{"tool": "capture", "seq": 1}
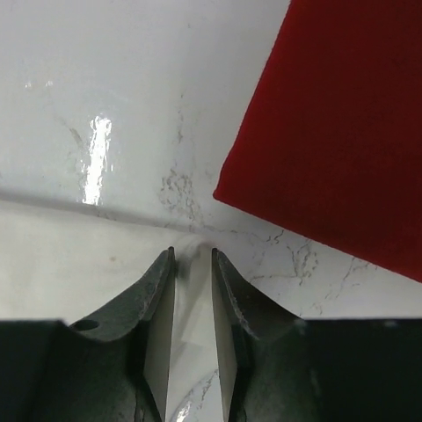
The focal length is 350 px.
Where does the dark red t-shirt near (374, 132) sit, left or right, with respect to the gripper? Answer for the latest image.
right
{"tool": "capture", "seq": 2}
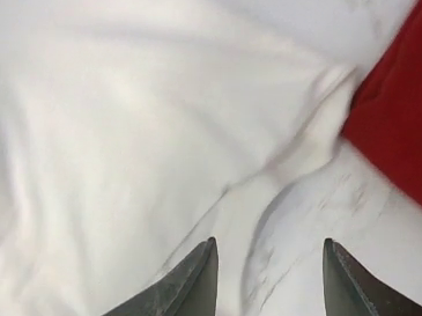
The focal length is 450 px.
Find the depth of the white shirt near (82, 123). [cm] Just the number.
29
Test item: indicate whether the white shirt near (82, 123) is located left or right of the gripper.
left
